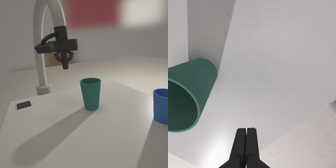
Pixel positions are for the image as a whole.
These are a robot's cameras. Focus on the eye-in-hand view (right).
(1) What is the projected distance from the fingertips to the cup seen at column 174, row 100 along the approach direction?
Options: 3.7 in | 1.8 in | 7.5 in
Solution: 3.7 in
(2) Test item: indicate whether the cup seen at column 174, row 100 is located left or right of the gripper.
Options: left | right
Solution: left
